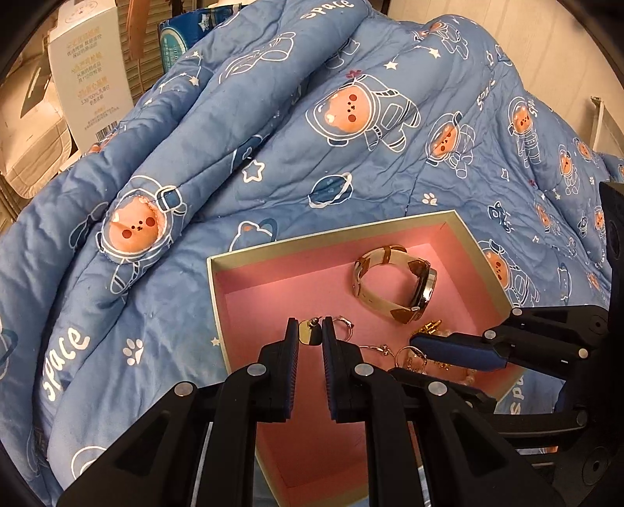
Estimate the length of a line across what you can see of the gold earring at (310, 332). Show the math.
Actual size ≈ 1.3 cm
Endpoints: (310, 319), (310, 345)
Size in the image = 345 − 319 = 26 px
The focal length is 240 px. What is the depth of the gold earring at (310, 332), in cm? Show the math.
Distance = focal length × actual size ÷ size in the image = 240 × 1.3 ÷ 26 = 12.0 cm
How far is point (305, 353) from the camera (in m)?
0.151
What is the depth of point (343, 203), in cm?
22.5
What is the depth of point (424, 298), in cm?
14.6
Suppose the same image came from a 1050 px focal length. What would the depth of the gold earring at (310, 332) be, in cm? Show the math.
Distance = focal length × actual size ÷ size in the image = 1050 × 1.3 ÷ 26 = 52.5 cm
